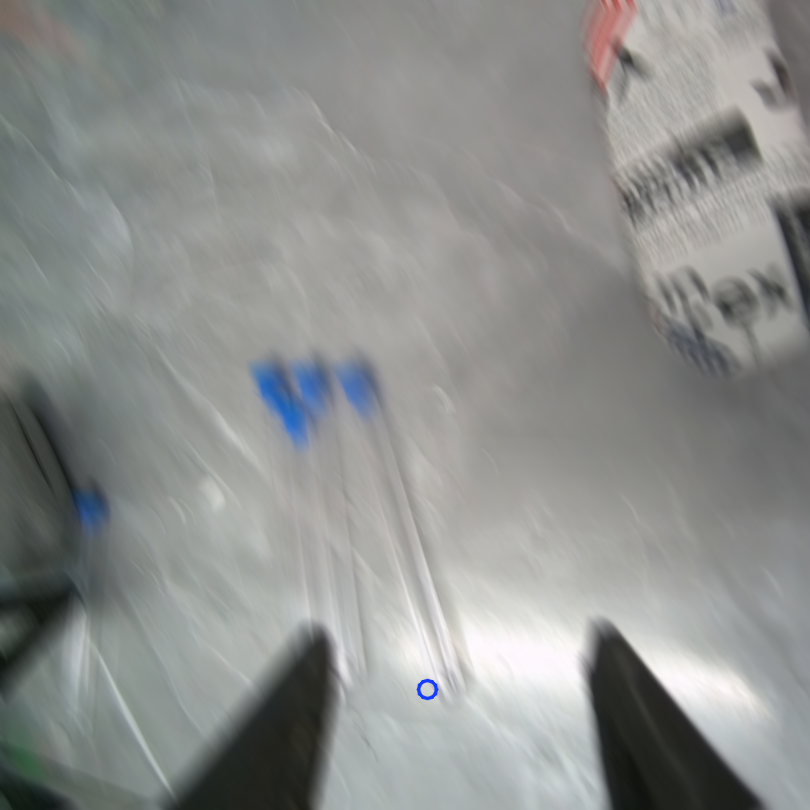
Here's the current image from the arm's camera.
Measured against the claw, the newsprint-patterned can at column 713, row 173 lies right.
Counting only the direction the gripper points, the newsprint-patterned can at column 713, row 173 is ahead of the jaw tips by 11 cm.
